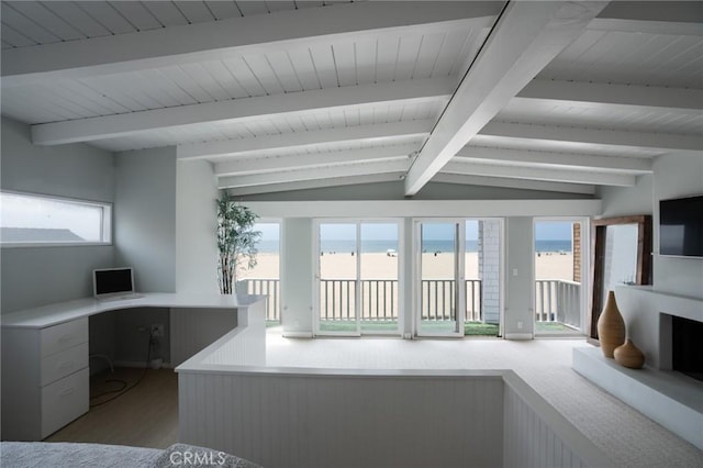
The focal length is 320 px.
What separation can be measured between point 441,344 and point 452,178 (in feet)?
9.02

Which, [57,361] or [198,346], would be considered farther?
[198,346]

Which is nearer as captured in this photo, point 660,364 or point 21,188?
point 21,188

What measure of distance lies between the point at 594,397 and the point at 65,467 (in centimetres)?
439

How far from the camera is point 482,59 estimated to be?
6.24 ft

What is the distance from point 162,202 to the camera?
12.4 feet

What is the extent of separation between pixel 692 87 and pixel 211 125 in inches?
157

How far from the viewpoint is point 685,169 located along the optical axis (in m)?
3.44

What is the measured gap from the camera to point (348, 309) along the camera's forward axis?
18.5 feet

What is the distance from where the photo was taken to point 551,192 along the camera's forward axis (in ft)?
17.9

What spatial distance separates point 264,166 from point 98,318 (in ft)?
8.60

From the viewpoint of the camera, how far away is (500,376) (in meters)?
1.94

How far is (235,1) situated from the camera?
5.27 ft

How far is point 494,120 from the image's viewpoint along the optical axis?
3.19 m

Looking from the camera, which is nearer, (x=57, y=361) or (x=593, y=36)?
(x=593, y=36)

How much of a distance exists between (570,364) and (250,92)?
5.02 metres

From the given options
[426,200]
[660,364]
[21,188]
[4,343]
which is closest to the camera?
[4,343]

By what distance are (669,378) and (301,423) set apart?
373 cm

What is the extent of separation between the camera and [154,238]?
12.4 feet

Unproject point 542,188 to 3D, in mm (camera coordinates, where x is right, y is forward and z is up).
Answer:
(3191, 5348, 763)

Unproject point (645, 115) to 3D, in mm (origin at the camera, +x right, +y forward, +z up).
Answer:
(2618, 2846, 1052)

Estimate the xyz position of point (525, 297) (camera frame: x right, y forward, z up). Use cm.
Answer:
(296, 543, -107)

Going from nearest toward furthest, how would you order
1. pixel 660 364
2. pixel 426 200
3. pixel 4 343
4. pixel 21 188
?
pixel 4 343, pixel 21 188, pixel 660 364, pixel 426 200
